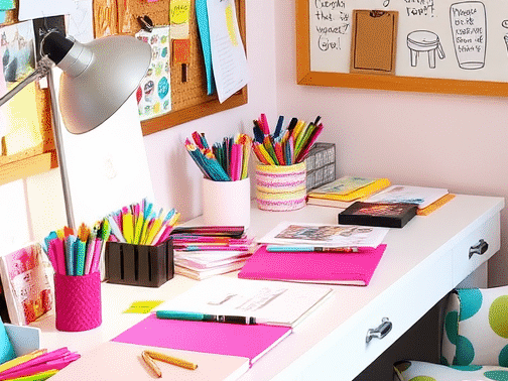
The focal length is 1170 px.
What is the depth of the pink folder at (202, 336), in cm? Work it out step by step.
Opposite edges: (122, 332), (273, 345)
Real size: about 24.1 cm
Size in the image = sqrt((273 - 122)^2 + (345 - 332)^2) = 152 px
Distance from the camera = focal length * real size / size in the image = 1170 * 24.1 / 152 = 185.5 cm
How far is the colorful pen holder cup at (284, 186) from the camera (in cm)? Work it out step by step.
Opposite edges: (255, 186), (306, 186)
Real size: about 11.9 cm
Size in the image = 306 - 255 = 51 px
Distance from the camera = focal length * real size / size in the image = 1170 * 11.9 / 51 = 273.0 cm
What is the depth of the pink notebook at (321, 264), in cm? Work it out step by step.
Opposite edges: (241, 268), (377, 265)
Real size: about 25.7 cm
Size in the image = sqrt((377 - 241)^2 + (268 - 265)^2) = 136 px
Distance from the camera = focal length * real size / size in the image = 1170 * 25.7 / 136 = 221.1 cm
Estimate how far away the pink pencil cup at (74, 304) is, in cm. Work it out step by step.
Opposite edges: (77, 275), (77, 331)
Real size: about 9.1 cm
Size in the image = 331 - 275 = 56 px
Distance from the camera = focal length * real size / size in the image = 1170 * 9.1 / 56 = 190.1 cm
